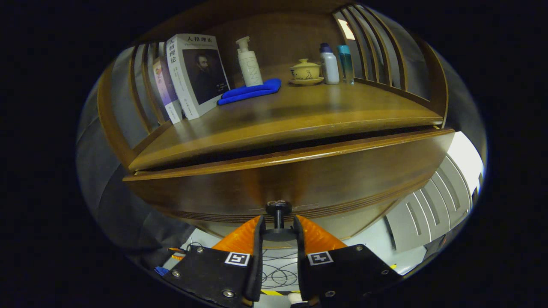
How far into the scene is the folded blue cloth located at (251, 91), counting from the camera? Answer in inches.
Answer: 10 in.
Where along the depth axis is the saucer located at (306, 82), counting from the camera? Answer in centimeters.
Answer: 26 cm.
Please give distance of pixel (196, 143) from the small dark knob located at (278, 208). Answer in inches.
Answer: 4 in.
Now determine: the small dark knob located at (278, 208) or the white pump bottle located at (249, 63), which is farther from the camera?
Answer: The white pump bottle.
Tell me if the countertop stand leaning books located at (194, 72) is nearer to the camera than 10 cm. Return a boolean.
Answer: False
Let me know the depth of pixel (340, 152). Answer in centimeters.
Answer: 9 cm.
